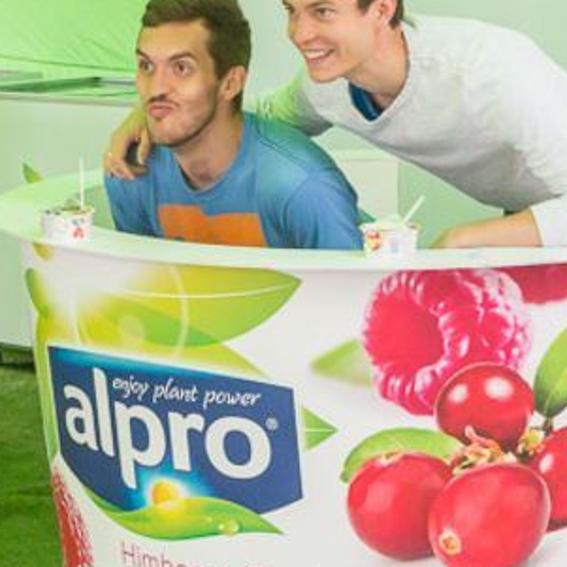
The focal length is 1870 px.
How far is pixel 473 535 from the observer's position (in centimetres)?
211

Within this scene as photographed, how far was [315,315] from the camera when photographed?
2029 millimetres

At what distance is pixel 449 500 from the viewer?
2089mm

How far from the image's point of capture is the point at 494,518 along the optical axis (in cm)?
211

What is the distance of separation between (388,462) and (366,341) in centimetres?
14

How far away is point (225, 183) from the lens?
2.38m

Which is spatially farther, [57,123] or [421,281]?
[57,123]

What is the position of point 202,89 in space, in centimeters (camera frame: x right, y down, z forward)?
(-10, -24, 235)

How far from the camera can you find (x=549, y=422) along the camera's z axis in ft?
6.89

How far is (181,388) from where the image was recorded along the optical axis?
2.12 m

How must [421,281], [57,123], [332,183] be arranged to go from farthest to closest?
[57,123] → [332,183] → [421,281]

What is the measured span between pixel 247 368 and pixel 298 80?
25.2 inches

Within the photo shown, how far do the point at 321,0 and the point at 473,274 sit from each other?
1.43ft

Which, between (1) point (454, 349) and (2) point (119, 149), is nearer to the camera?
(1) point (454, 349)

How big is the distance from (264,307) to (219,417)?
0.49 feet

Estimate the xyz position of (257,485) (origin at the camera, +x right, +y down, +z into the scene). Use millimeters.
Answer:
(-29, 226, 2107)

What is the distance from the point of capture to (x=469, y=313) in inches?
80.0

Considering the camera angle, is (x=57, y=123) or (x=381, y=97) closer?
(x=381, y=97)

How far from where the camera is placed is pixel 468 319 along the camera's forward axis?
2031 millimetres

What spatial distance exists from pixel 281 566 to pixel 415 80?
2.05 ft

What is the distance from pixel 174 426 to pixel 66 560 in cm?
38

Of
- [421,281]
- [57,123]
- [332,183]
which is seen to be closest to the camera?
[421,281]

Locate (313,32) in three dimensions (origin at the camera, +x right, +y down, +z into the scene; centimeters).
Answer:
(4, -30, 226)
